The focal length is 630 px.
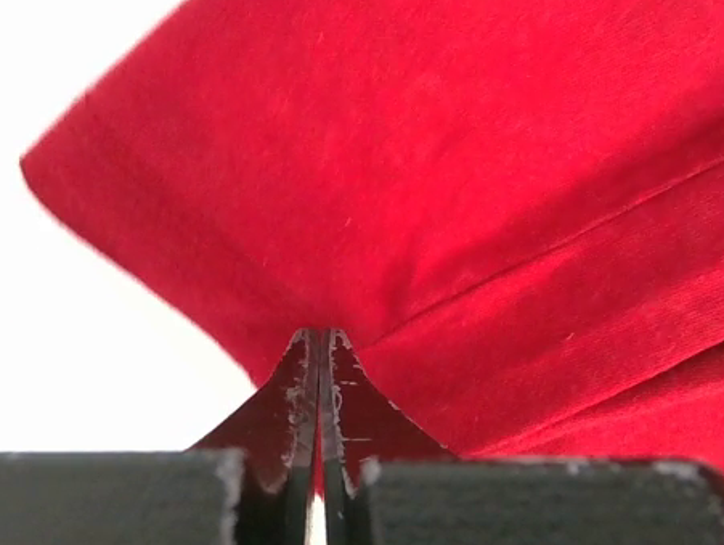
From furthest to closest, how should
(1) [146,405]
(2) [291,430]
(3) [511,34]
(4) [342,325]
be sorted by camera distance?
(1) [146,405] → (4) [342,325] → (3) [511,34] → (2) [291,430]

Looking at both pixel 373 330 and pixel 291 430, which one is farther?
pixel 373 330

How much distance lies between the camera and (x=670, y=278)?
13.3 centimetres

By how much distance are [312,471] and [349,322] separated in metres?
0.07

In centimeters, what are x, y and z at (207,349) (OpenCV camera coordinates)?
(-4.3, 2.2, 17.3)

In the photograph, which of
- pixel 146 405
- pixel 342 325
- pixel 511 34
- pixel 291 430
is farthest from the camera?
pixel 146 405

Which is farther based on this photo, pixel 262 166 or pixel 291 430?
pixel 262 166

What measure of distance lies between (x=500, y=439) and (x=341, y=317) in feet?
0.15

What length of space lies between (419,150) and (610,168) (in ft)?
0.13

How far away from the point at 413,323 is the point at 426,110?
49mm

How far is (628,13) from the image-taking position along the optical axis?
120mm

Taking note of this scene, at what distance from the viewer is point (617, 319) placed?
136 mm

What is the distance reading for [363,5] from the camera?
0.12 meters

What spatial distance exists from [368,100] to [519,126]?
3.1 cm

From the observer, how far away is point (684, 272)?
13.2 cm

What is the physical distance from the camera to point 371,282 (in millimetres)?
144

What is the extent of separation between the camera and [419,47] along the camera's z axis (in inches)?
4.81

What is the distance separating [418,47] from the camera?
4.81 inches

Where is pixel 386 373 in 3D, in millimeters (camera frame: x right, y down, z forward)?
(6, 24, 152)

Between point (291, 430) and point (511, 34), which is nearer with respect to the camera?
point (291, 430)

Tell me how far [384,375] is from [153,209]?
0.07 meters

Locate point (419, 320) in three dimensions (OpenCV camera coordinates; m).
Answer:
(0.013, 0.011, 0.147)

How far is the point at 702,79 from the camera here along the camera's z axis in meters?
0.12
